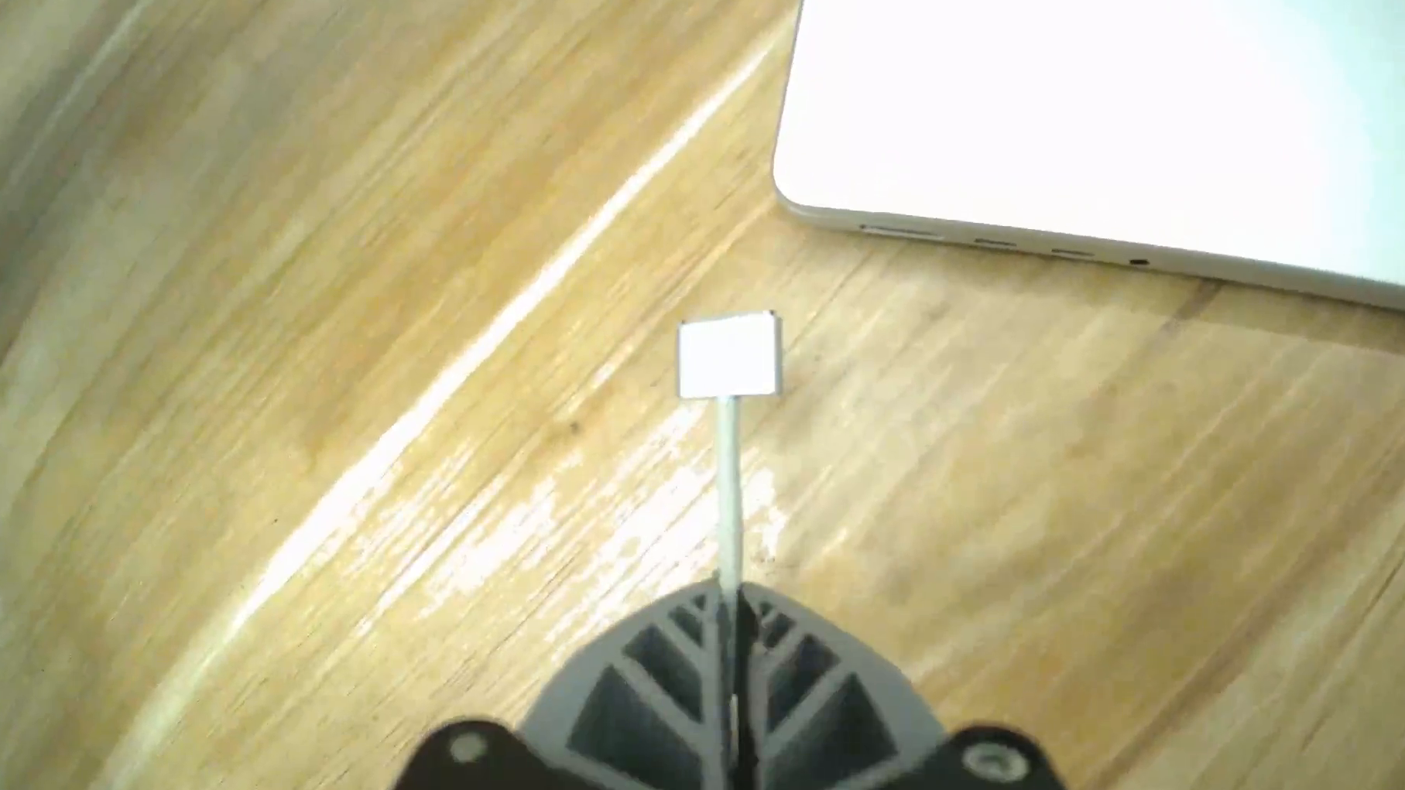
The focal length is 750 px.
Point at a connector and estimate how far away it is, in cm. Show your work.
Position in the image: (728, 357)
Opposite edges: (728, 315), (730, 397)
Apparent span = √((730 - 728)² + (397 - 315)²) = 82 px
Physical span ≈ 1.3 cm
Depth = focal length × physical span / apparent span = 750 × 1.3 / 82 = 11.9 cm
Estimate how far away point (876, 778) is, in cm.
7.0
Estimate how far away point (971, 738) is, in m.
0.075
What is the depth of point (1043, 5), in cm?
14.5
